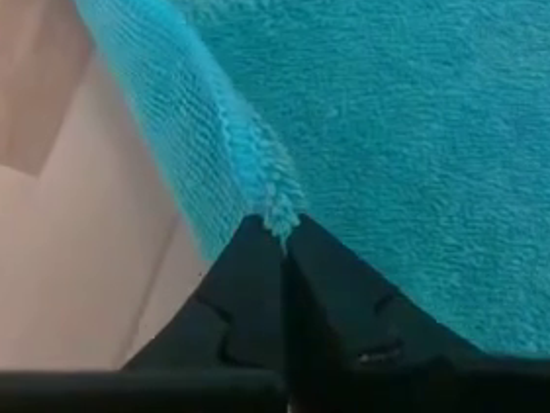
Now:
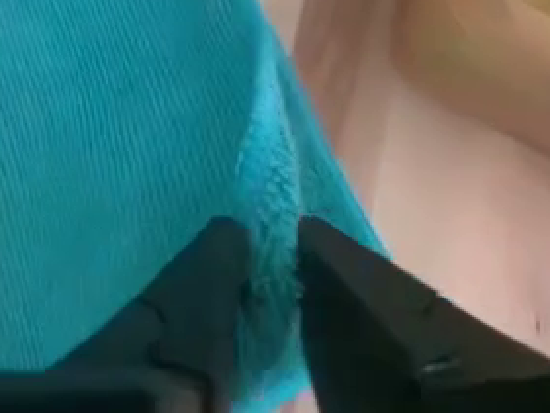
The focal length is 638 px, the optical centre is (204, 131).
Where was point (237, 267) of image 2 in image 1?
on the gripper
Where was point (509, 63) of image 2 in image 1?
out of view
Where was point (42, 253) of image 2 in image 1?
out of view
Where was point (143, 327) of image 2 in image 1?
on the gripper
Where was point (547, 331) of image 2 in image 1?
out of view
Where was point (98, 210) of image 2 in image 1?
out of view
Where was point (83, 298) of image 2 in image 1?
out of view
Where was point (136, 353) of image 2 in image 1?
on the gripper
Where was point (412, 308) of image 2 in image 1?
on the gripper
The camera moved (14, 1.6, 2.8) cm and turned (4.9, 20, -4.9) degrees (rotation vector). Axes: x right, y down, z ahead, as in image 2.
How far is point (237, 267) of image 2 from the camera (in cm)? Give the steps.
In image 1: it moves with the camera, so can't triangulate
Estimated depth ≈ 8.7 cm
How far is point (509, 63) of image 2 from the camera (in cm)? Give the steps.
In image 1: out of view, so can't triangulate
Estimated depth ≈ 22.1 cm
